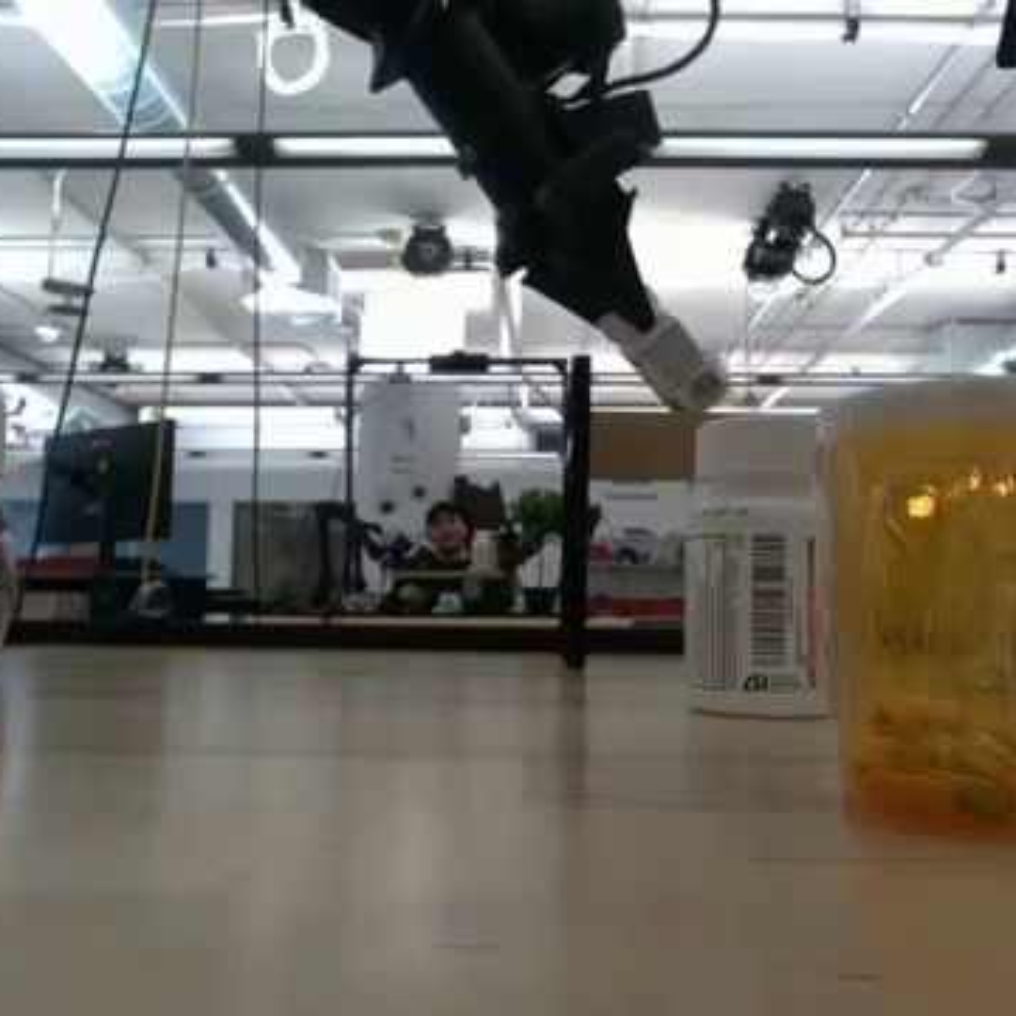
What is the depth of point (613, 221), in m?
0.521
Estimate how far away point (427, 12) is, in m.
0.577
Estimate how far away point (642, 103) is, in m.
0.541
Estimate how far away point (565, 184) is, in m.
0.465
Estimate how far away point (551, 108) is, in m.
0.533
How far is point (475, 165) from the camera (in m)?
0.537
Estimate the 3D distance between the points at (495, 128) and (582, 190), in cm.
9.2
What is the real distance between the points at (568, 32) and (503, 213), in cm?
11.3
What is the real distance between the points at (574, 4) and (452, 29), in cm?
8.0
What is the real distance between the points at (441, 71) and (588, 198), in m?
0.131
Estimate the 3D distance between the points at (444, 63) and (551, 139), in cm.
7.3
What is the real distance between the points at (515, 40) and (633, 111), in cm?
8.3
